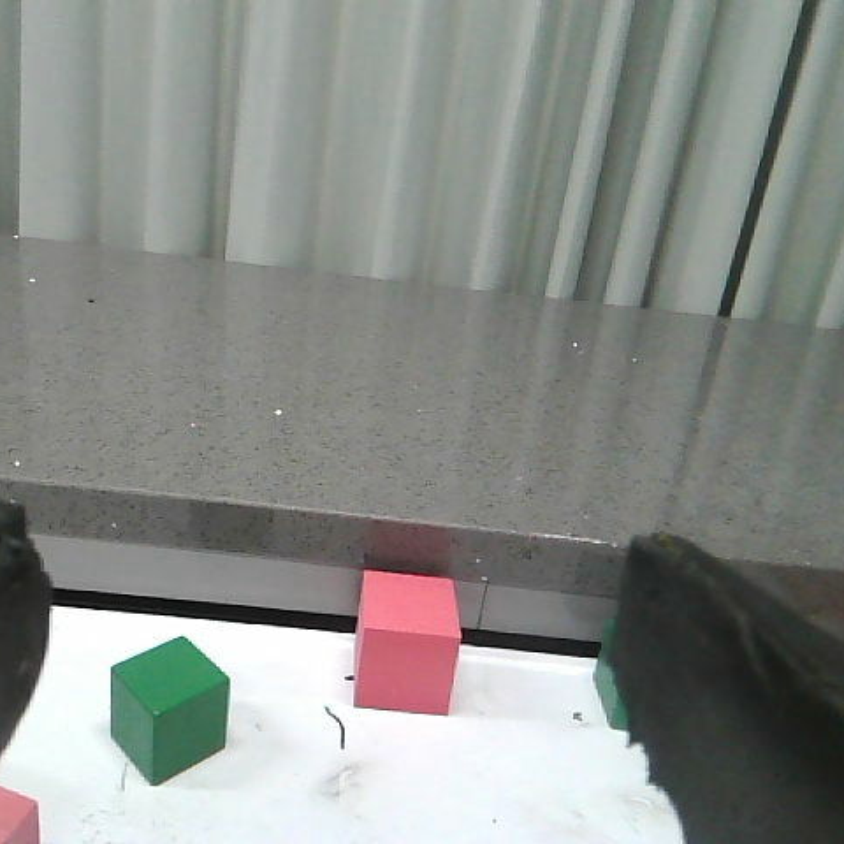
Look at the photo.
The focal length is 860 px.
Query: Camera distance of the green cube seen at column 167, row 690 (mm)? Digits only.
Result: 465
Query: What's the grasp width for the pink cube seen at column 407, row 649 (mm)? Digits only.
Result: 60
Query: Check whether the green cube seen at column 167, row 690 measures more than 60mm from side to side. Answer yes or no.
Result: yes
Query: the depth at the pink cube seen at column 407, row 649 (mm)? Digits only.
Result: 519
